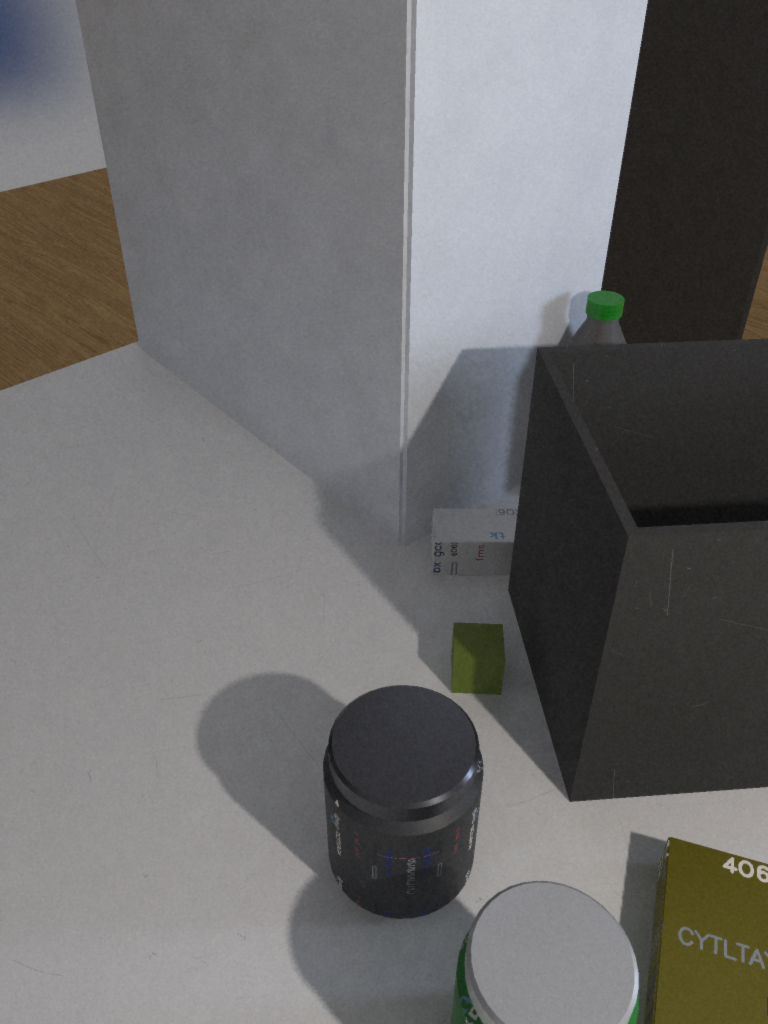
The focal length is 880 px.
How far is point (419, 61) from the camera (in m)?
0.532
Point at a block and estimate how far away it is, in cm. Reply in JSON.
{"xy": [477, 658], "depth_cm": 61.3}
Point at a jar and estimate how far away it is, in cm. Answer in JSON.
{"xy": [402, 800], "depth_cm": 43.9}
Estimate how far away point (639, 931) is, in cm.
49.7
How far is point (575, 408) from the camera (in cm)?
52.4
